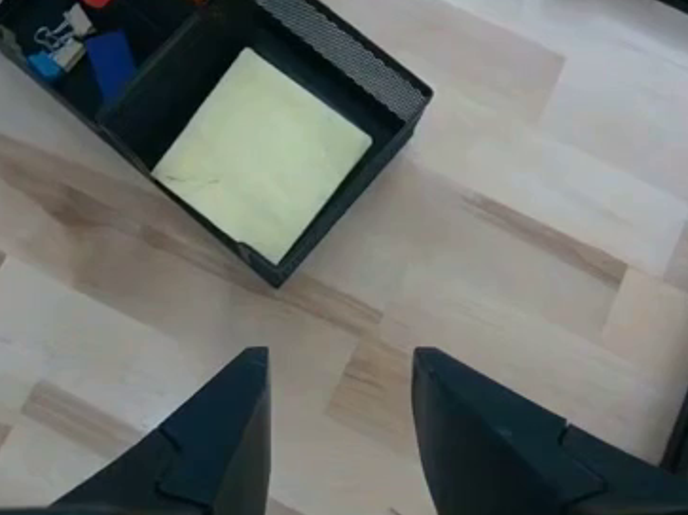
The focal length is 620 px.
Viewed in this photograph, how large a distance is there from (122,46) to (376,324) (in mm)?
187

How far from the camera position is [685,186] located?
325mm

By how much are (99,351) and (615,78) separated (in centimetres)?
29.6

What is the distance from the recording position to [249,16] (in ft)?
1.000

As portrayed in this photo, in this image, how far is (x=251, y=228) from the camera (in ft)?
0.978

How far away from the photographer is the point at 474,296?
1.006ft

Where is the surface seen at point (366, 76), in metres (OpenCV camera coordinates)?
(0.010, -0.085, 0.292)

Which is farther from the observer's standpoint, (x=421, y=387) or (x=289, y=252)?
(x=289, y=252)

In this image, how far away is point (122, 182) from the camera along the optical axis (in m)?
0.302

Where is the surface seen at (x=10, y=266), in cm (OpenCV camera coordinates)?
(-16.4, 0.4, 29.0)

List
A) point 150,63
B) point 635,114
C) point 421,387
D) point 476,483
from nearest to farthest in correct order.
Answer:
1. point 476,483
2. point 421,387
3. point 150,63
4. point 635,114

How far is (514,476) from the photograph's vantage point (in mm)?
71

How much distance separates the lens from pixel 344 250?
1.002 ft

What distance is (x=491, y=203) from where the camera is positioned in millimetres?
316

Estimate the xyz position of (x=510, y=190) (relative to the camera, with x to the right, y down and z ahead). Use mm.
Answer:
(83, -34, 318)

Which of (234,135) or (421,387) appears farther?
(234,135)

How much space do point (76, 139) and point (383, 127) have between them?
155 millimetres

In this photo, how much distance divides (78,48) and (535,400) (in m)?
0.285

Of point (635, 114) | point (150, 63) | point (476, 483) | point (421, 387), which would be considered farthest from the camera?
point (635, 114)

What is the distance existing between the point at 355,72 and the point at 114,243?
0.143m

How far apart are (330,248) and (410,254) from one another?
0.039m

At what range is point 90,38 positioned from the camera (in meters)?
0.302

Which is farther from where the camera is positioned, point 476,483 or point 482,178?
point 482,178
